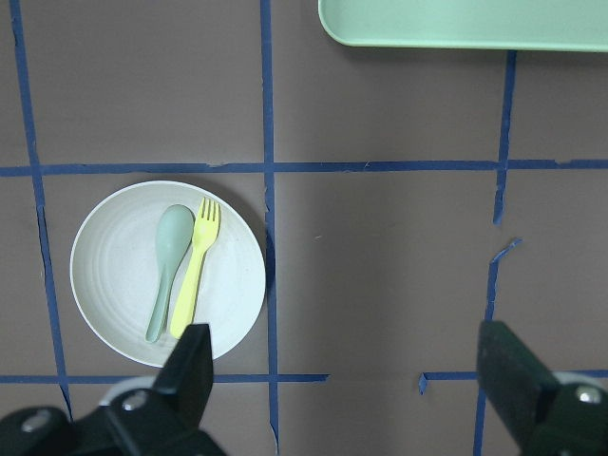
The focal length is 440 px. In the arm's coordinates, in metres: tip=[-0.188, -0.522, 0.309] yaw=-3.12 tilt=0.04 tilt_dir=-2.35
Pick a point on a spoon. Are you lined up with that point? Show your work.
Spoon: at (176, 223)
Spot straight below the gripper: (321, 210)
Error right in the image ≈ -0.148 m
Error up in the image ≈ -0.010 m
Image right, in the arm's axes = (cos(yaw), sin(yaw)) = (cos(-3.12), sin(-3.12)) = (-1.000, -0.022)
Image up, in the arm's axes = (-sin(yaw), cos(yaw)) = (0.022, -1.000)
Move = error right × image right + error up × image up = -0.148 × (-1.000, -0.022) + (-0.010) × (0.022, -1.000) = (0.148, 0.013) m
Target = tip + move = (-0.188, -0.522) + (0.148, 0.013) = (-0.040, -0.509) m
Distance to move = √(0.148² + 0.013²) = 0.149 m
Lined up (within 0.02 m)? 0.149 ≥ 0.02, so no
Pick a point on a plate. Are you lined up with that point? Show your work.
Plate: at (112, 260)
Spot straight below the gripper: (321, 210)
Error right in the image ≈ -0.222 m
Error up in the image ≈ -0.050 m
Image right, in the arm's axes = (cos(yaw), sin(yaw)) = (cos(-3.12), sin(-3.12)) = (-1.000, -0.022)
Image up, in the arm's axes = (-sin(yaw), cos(yaw)) = (0.022, -1.000)
Move = error right × image right + error up × image up = -0.222 × (-1.000, -0.022) + (-0.050) × (0.022, -1.000) = (0.221, 0.055) m
Target = tip + move = (-0.188, -0.522) + (0.221, 0.055) = (0.033, -0.467) m
Distance to move = √(0.221² + 0.055²) = 0.228 m
Lined up (within 0.02 m)? 0.228 ≥ 0.02, so no
